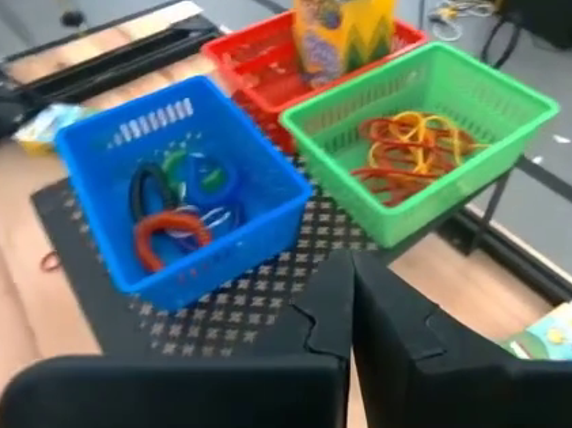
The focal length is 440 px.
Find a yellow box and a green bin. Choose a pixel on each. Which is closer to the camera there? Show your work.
Yellow box: at (343, 27), depth ~ 32.0 cm
Green bin: at (436, 82), depth ~ 35.8 cm
Depths: 32.0 < 35.8
Closer: yellow box
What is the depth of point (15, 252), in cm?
46.8
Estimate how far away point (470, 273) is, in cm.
42.8
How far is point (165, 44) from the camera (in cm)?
72.4
